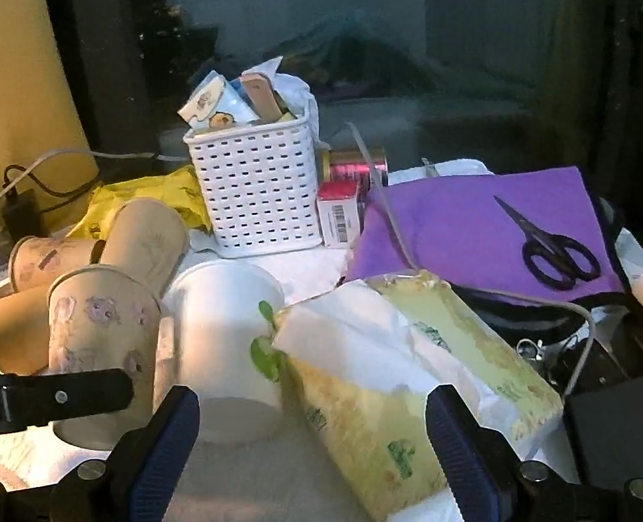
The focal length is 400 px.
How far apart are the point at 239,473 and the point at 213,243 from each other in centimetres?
22.5

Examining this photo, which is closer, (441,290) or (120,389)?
(120,389)

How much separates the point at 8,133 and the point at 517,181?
0.506 metres

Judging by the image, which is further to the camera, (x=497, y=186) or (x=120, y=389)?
(x=497, y=186)

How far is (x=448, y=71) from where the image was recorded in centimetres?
57.4

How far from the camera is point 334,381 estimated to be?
0.526 feet

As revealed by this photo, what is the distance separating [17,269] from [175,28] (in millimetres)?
307

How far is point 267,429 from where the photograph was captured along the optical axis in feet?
0.644

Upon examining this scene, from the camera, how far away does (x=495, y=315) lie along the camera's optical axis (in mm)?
233

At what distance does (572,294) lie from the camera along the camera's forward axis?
0.223m

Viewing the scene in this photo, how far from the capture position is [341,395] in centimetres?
15.8

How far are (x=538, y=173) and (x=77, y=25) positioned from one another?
1.586 feet

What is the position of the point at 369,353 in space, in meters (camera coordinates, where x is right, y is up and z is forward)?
(0.020, -0.038, 0.159)

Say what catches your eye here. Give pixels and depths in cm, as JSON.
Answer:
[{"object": "tissue pack", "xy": [402, 372], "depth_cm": 15.1}]

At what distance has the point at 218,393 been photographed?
171mm

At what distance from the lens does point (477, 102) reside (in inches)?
24.79

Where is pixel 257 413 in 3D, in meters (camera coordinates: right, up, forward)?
(-0.031, -0.074, 0.183)

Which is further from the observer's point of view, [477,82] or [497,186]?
[477,82]
